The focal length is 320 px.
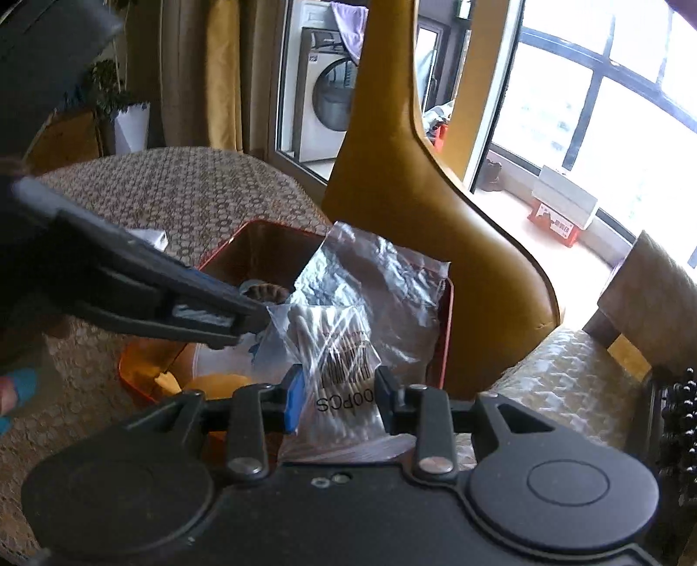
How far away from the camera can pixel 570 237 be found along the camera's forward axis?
5.122 ft

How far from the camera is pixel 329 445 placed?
0.425 ft

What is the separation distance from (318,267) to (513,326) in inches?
15.02

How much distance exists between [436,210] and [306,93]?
4.424 feet

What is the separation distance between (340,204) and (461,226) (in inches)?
12.75

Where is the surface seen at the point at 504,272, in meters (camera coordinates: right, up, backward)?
(0.264, 0.042, -0.484)

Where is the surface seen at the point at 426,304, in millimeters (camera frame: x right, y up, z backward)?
(60, -4, -228)

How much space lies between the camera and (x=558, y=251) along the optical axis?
1550 millimetres

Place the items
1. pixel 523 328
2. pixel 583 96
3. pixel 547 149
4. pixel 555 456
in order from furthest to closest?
pixel 547 149 > pixel 583 96 > pixel 523 328 > pixel 555 456

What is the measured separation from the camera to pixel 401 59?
528 millimetres

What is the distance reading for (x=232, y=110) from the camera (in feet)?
4.502

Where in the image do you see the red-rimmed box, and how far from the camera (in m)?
(446, 330), 0.206 m

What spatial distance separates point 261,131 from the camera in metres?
1.492

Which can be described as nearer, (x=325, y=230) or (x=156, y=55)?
(x=325, y=230)

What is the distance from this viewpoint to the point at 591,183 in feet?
5.090

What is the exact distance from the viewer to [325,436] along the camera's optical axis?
131 millimetres

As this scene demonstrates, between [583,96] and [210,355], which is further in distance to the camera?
[583,96]

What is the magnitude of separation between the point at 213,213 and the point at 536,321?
1.669 feet
